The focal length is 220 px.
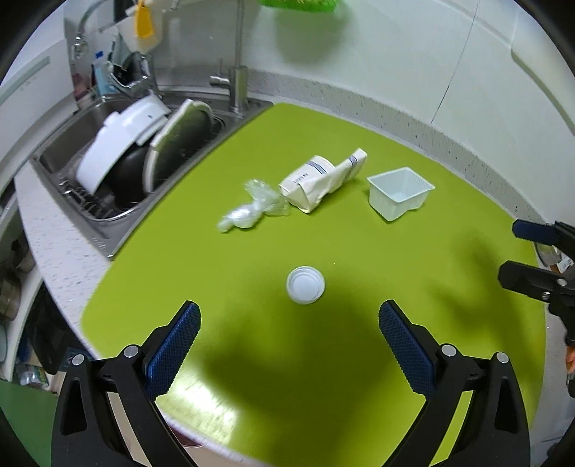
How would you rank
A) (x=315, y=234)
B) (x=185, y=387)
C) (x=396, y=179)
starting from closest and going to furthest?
1. (x=185, y=387)
2. (x=315, y=234)
3. (x=396, y=179)

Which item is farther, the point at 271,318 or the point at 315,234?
the point at 315,234

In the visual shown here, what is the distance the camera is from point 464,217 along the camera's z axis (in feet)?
0.913

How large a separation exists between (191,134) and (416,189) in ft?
1.096

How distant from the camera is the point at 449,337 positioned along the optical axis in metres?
0.176

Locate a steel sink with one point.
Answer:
(61, 151)

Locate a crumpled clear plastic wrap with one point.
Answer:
(252, 212)

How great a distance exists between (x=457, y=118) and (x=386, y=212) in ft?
0.976

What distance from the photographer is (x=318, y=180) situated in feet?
0.657

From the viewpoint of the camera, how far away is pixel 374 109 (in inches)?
13.84

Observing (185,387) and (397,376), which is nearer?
(185,387)

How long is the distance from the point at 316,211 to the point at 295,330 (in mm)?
130

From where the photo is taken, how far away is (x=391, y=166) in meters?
0.311

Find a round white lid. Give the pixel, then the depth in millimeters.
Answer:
[305, 286], 191 millimeters

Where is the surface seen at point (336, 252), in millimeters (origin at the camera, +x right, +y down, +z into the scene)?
(46, 9, 217)

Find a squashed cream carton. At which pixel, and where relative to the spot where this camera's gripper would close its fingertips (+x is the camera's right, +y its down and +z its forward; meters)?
(320, 181), offset (0.029, -0.093, 0.072)

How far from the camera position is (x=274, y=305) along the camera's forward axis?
182 mm

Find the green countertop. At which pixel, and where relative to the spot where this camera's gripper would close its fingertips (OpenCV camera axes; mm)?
(323, 359), offset (28, 60, 31)

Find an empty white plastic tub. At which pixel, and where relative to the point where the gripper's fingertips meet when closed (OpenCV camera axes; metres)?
(398, 192), offset (0.148, -0.103, 0.139)

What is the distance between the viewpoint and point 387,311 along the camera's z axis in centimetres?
9.9

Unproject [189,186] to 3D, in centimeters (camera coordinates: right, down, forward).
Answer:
(-12.2, -6.8, 24.2)

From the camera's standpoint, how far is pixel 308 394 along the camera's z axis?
0.474 feet

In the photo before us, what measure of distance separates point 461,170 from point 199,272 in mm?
506
